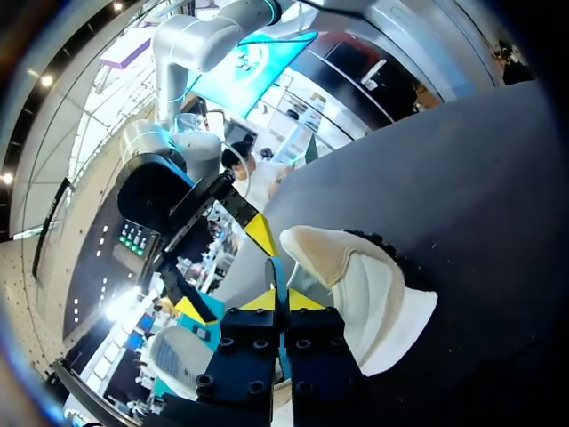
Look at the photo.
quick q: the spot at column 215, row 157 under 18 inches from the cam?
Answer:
yes
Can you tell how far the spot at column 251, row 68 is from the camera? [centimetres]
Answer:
107.1
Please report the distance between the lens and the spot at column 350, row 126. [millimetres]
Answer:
1725
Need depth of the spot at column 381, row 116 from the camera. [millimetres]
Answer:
1584
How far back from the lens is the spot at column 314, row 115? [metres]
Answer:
2.394
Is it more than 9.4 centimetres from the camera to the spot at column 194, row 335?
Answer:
yes
